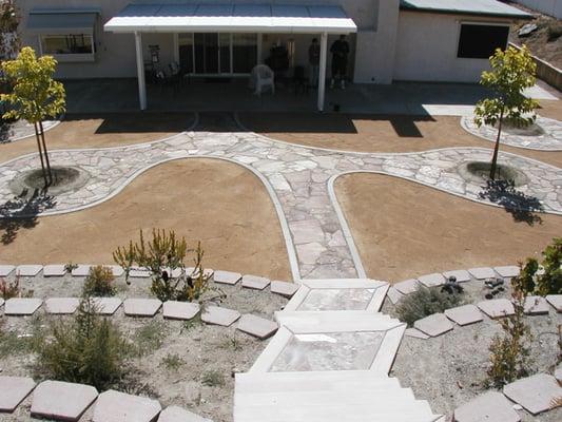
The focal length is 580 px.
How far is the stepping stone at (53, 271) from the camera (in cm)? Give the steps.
Endpoints: (43, 270), (66, 270)
Physical span ≈ 39.3 cm
Span in pixels = 66 - 43 = 23 px
Depth = focal length * physical span / span in pixels = 580 * 39.3 / 23 = 991.0 cm
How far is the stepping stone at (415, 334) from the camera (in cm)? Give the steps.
Endpoints: (405, 331), (429, 337)
Physical span ≈ 32.4 cm
Span in pixels = sqrt((429 - 405)^2 + (337 - 331)^2) = 25 px
Depth = focal length * physical span / span in pixels = 580 * 32.4 / 25 = 751.7 cm
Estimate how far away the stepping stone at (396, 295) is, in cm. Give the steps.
Endpoints: (389, 288), (400, 298)
Physical span ≈ 24.5 cm
Span in pixels = sqrt((400 - 389)^2 + (298 - 288)^2) = 15 px
Depth = focal length * physical span / span in pixels = 580 * 24.5 / 15 = 947.3 cm
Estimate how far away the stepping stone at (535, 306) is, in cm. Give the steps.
Endpoints: (524, 307), (550, 307)
Physical span ≈ 35.1 cm
Span in pixels = 550 - 524 = 26 px
Depth = focal length * physical span / span in pixels = 580 * 35.1 / 26 = 783.0 cm
